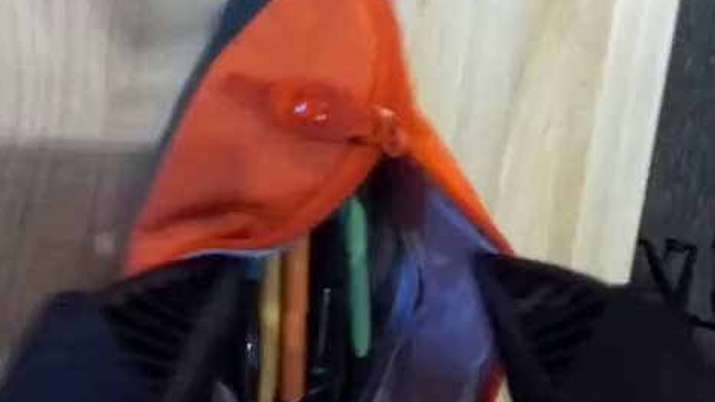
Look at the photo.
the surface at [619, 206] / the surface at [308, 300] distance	11.6 inches
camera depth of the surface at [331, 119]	8.0 inches
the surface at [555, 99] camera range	14.5 inches
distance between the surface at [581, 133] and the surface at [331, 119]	9.8 inches
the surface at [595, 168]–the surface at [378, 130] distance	10.2 inches
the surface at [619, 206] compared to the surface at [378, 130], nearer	The surface at [378, 130]
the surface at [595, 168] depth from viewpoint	15.9 inches
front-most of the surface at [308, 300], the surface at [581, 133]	The surface at [308, 300]
